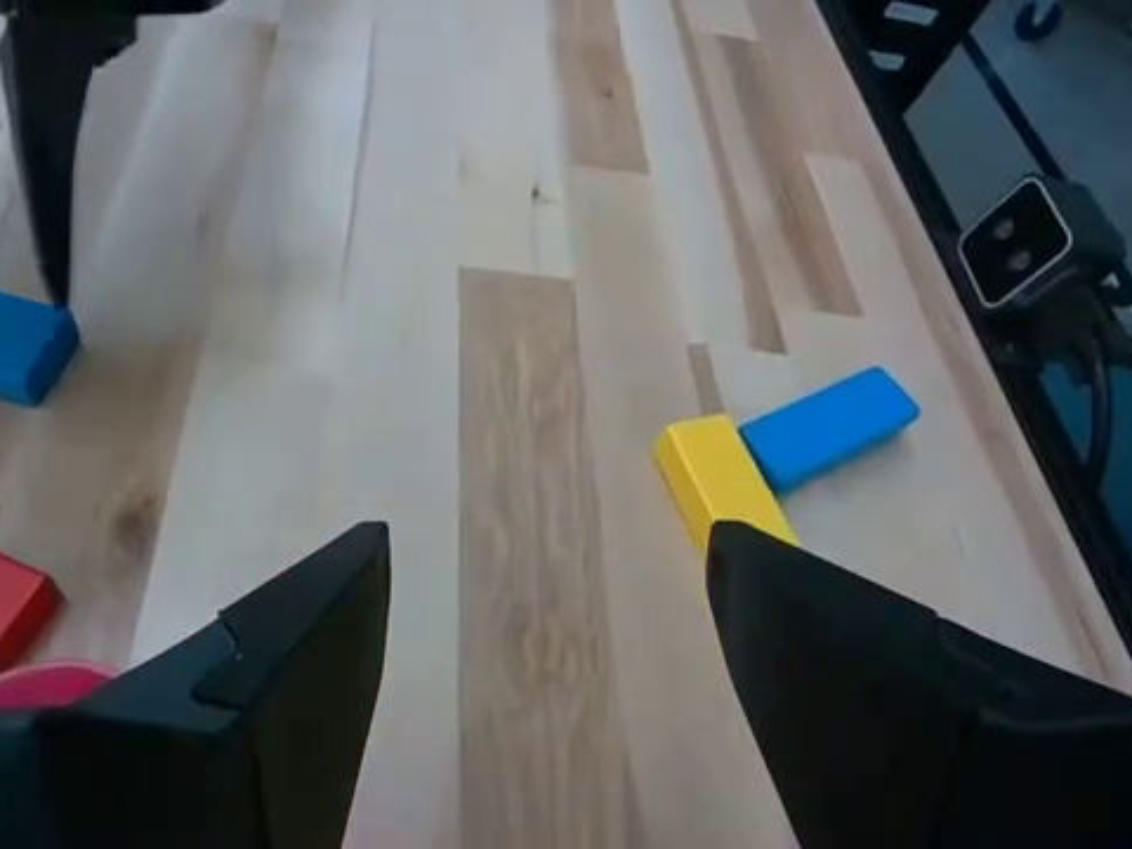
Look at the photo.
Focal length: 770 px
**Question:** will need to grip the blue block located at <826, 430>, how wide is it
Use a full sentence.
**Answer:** Side to side, the width of the blue block located at <826, 430> is about 28 millimeters.

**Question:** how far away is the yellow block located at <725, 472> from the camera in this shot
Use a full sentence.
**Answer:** From the viewpoint of this photo, the yellow block located at <725, 472> is 247 millimeters away.

